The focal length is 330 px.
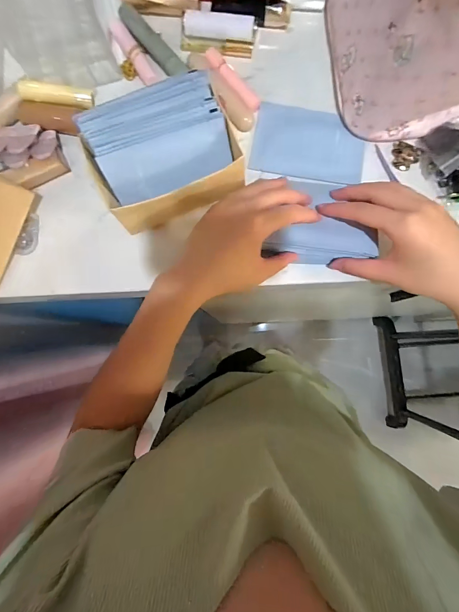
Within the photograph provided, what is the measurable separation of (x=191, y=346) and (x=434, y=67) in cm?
123.6

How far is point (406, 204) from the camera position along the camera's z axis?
10.36 inches

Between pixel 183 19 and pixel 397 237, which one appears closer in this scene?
pixel 397 237

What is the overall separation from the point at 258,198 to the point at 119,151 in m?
0.131

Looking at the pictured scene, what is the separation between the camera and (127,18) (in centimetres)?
35.2

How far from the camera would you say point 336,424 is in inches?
13.09

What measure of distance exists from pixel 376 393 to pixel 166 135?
4.868 ft

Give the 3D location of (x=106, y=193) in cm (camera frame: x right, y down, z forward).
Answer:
(-11.2, -10.3, 30.0)

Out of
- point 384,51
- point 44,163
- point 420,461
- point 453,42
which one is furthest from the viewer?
point 420,461

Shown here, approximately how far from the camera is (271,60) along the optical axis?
36.3 centimetres

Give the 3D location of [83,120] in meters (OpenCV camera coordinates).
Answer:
(-0.125, -0.159, 0.279)

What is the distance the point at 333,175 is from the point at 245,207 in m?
0.127

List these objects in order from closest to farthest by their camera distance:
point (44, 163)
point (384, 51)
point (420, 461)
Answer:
1. point (384, 51)
2. point (44, 163)
3. point (420, 461)

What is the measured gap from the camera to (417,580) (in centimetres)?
19.3

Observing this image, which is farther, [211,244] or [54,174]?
[54,174]

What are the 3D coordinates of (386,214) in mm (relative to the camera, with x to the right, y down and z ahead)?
(130, -76, 268)

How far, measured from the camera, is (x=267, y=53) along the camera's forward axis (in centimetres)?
36.1

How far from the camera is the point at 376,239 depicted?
30.7 cm

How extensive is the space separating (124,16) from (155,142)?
7.29 inches

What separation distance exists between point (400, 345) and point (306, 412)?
40.96 inches

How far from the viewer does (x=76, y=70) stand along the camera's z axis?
37.1 cm

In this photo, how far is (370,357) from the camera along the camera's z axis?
148.4cm

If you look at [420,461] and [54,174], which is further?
[420,461]
